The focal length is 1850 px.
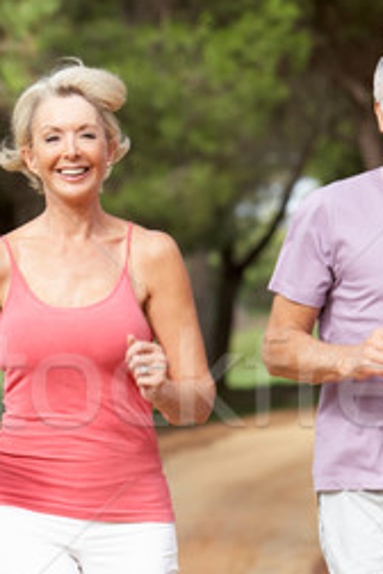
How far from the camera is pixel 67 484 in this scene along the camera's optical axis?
15.7 ft

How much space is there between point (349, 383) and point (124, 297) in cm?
68

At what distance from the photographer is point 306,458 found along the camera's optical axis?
2221 cm

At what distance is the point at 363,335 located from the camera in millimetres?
5080

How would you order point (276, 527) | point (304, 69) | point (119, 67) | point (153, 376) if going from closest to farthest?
point (153, 376) → point (276, 527) → point (119, 67) → point (304, 69)

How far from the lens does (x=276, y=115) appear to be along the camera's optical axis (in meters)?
28.1

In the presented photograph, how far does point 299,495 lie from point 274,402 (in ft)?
49.2

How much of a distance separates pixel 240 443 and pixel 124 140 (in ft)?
64.7

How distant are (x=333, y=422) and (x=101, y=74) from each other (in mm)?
1155

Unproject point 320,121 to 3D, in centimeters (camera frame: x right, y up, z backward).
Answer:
(221, 283, -3195)

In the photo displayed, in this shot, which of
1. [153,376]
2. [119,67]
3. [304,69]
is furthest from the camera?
[304,69]

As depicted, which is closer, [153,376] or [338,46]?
[153,376]

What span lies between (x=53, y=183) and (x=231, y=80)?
17958 mm

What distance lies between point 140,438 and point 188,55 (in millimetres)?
18624

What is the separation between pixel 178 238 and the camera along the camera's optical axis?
24.3m

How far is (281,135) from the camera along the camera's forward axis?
3047 centimetres

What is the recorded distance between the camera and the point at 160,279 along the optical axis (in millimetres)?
4971

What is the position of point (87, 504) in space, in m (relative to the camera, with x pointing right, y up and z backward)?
(-0.27, -0.56, -4.77)

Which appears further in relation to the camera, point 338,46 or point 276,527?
point 338,46

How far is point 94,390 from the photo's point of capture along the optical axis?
4827mm

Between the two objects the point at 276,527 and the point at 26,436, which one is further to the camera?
the point at 276,527

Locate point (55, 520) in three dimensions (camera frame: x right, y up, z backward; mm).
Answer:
(-351, -604, -4778)

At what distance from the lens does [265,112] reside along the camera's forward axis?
77.8 feet
